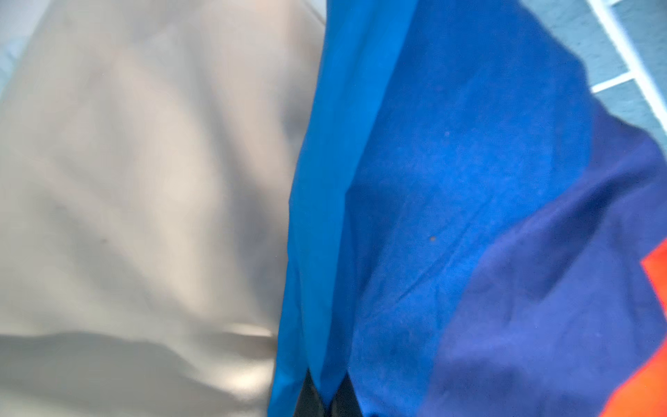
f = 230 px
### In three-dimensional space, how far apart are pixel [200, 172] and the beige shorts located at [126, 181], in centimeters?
2.6 cm

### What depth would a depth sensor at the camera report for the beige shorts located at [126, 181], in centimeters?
9.0 cm

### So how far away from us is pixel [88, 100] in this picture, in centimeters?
8.6 cm

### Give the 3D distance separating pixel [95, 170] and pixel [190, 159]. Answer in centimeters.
3.1 cm

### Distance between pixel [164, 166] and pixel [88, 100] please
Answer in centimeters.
3.2 cm

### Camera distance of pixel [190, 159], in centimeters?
9.8 cm

